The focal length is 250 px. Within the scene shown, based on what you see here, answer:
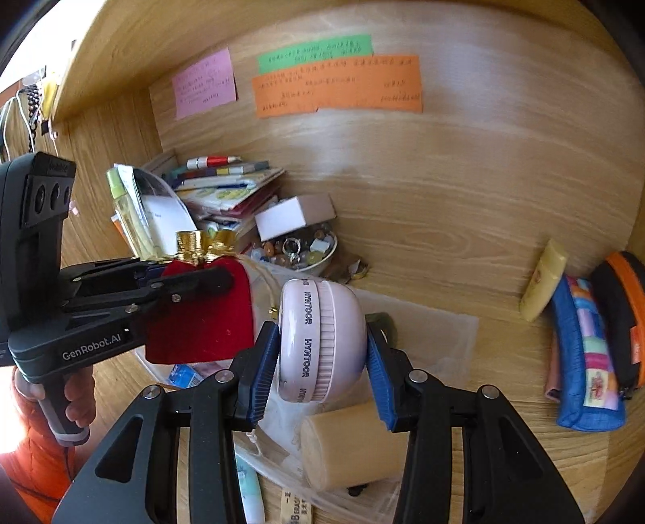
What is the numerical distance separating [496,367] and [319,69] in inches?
14.65

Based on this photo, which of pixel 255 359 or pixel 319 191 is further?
pixel 319 191

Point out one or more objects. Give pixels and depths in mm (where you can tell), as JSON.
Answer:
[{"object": "clear plastic bin", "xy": [435, 334]}, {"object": "pink round case", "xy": [322, 342], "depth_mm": 95}, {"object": "red velvet pouch", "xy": [201, 322], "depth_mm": 135}]

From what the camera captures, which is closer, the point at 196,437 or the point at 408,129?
the point at 196,437

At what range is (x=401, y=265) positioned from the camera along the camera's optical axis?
32.4cm

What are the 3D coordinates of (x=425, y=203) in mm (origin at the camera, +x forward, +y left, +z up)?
(262, -123, 74)

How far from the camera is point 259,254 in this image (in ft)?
0.987

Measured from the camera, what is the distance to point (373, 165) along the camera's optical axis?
264mm

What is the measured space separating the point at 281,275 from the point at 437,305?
192 mm

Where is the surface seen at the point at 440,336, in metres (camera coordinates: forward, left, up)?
(0.188, -0.103, -0.058)

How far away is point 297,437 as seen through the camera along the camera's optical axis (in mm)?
144

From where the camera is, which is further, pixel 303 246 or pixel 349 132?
pixel 303 246

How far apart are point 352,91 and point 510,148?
0.178 metres

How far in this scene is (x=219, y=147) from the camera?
1.115ft

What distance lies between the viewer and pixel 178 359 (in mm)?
129

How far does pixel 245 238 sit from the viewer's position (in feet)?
0.975

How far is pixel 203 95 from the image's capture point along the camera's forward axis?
0.286m

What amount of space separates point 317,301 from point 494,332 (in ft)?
0.806
